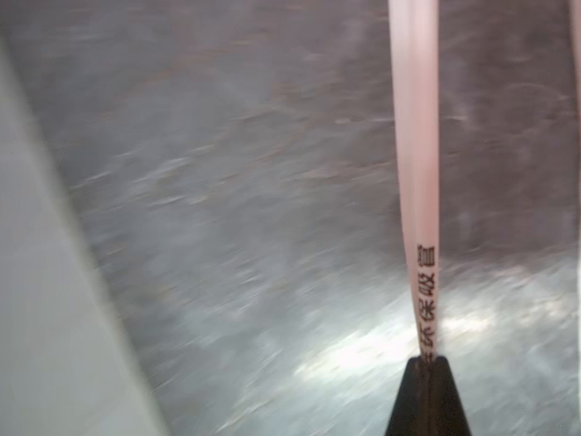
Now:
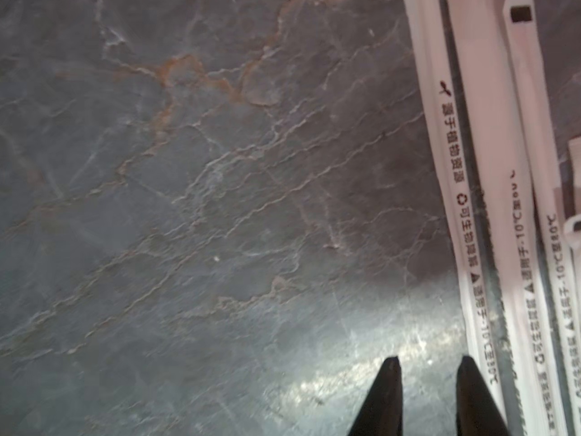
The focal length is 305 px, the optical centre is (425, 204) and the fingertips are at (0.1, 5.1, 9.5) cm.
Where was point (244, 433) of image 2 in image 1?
[344, 303]
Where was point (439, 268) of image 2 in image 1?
[561, 152]
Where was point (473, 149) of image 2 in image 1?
out of view
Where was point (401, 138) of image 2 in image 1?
[541, 9]
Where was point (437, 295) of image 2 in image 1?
[556, 181]
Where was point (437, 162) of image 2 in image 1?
[578, 32]
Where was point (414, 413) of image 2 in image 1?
[514, 305]
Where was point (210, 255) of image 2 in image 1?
[339, 117]
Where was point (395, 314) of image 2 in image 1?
[510, 196]
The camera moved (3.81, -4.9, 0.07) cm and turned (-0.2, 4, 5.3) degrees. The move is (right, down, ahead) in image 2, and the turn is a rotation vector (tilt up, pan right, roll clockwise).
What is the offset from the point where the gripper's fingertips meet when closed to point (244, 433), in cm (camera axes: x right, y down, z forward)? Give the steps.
In image 1: (344, 303)
Lens distortion: small
Corrected for the turn = (344, 303) rotated by (0.2, -4, -5.3) degrees = (331, 312)
Parallax in y = 312 - 433 = -121 px
Pixels from centre = 312 - 204 = 108 px
Depth = (focal length * move down - pixels from centre * move ahead) / parallax = (305 * (-4.9) - 108 * 0.07) / (-121) = (-1494.5 - 7.56) / (-121) = -1502.06 / (-121) = 12.4 cm
Right of the camera ≈ -7.4 cm
Down from the camera ≈ 8.7 cm
From the fingertips = (right, down, depth) - fingertips = (-7.4, 8.7, 12.4) - (0.1, 5.1, 9.5) = (-7.5, 3.6, 2.9) cm
Between the fingers? no
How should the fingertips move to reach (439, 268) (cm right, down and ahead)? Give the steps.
In image 1: (561, 152)
Lens distortion: small
Corrected for the turn = (561, 152) rotated by (0.2, -4, -5.3) degrees = (531, 141)
Parallax in y = 141 - 268 = -127 px
Pixels from centre = 141 - 204 = -63 px
Depth = (focal length * move down - pixels from centre * move ahead) / parallax = (305 * (-4.9) - (-63) * 0.07) / (-127) = (-1494.5 - (-4.41)) / (-127) = -1490.09 / (-127) = 11.7 cm
Right of the camera ≈ 0.5 cm
Down from the camera ≈ 2.3 cm
From the fingertips = (right, down, depth) - fingertips = (0.5, 2.3, 11.7) - (0.1, 5.1, 9.5) = (0.4, -2.8, 2.2) cm
Between the fingers? no
